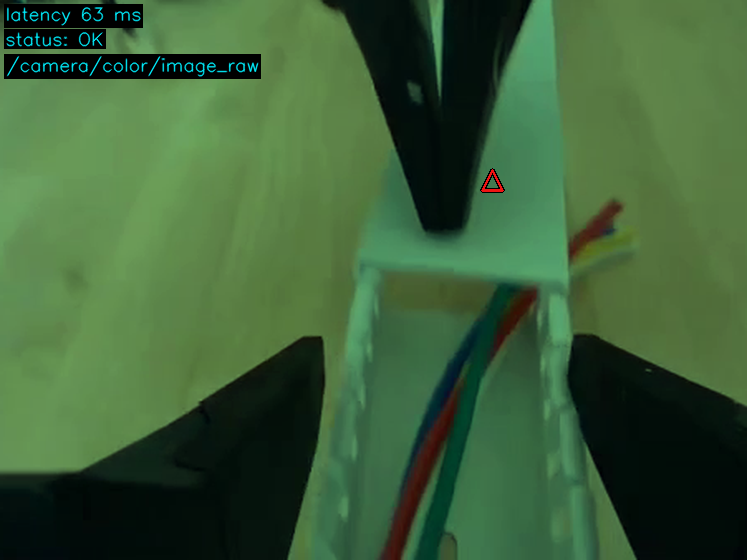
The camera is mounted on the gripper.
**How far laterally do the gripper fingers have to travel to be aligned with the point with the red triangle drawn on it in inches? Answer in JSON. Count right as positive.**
{"right_in": 0.5}

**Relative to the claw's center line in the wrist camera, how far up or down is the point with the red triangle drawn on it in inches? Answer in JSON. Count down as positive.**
{"down_in": -1.1}

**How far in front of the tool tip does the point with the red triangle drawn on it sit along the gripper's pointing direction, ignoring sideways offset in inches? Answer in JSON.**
{"answer_in": 1.8}

